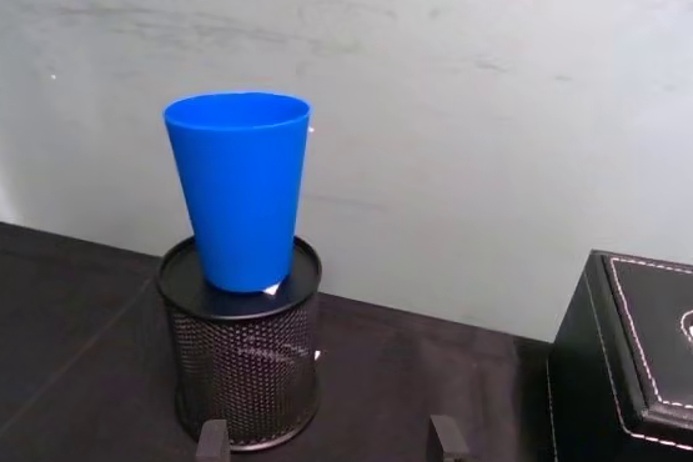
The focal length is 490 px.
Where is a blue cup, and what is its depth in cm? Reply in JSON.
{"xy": [239, 142], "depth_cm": 18.7}
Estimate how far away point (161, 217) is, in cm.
79.5
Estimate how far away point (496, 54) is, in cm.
49.3
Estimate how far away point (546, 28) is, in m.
0.466
